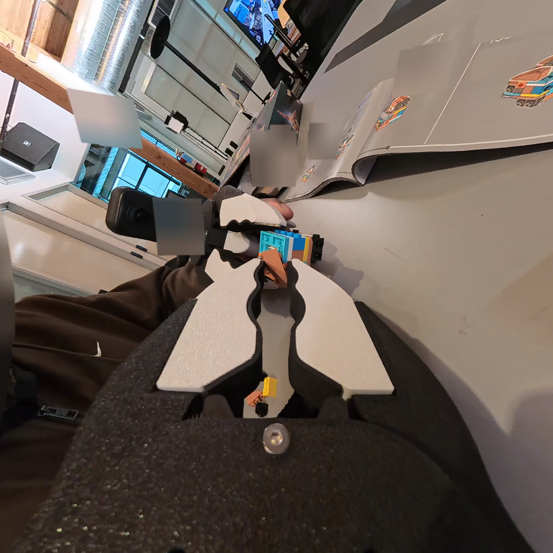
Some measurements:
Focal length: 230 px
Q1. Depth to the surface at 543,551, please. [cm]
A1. It's roughly 8.0 cm from the lens.

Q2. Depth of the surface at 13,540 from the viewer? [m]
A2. Depth: 0.175 m.

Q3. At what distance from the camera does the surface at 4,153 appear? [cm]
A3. I'd estimate 301.7 cm.

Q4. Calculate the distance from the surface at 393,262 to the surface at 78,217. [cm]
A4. Looks like 409.1 cm.

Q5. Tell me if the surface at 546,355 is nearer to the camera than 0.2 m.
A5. Yes

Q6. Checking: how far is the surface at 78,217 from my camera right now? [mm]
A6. Roughly 3113 mm.

